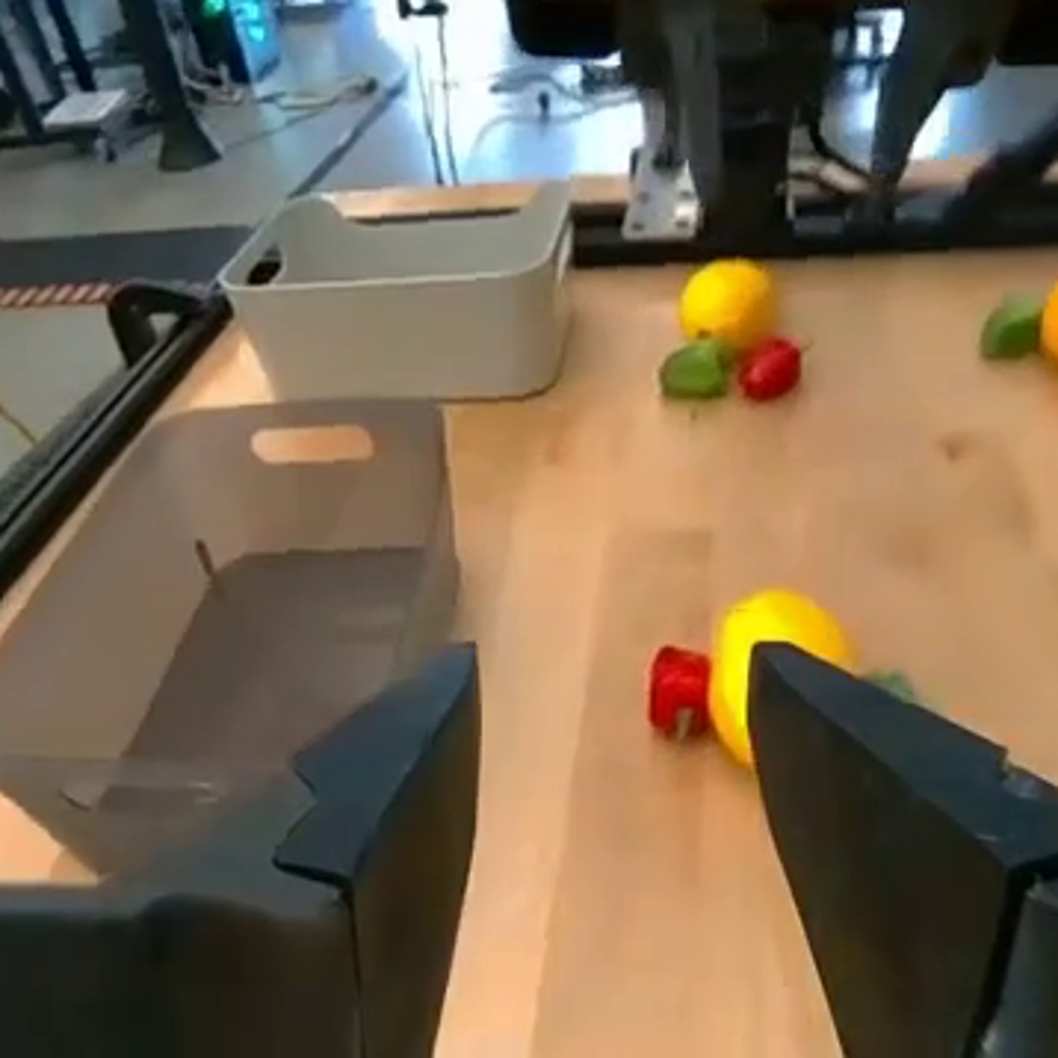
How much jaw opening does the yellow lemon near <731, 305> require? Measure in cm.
5.4 cm
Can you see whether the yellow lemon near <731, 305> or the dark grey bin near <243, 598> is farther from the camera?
the yellow lemon
